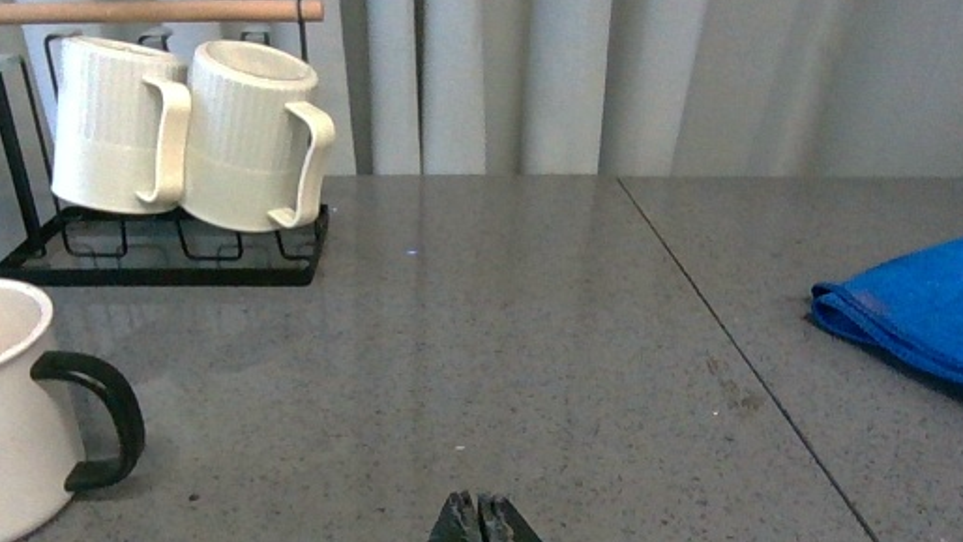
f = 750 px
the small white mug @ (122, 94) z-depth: 18.0 in
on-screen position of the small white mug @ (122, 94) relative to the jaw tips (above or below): Above
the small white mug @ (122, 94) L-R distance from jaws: Left: 6.8 in
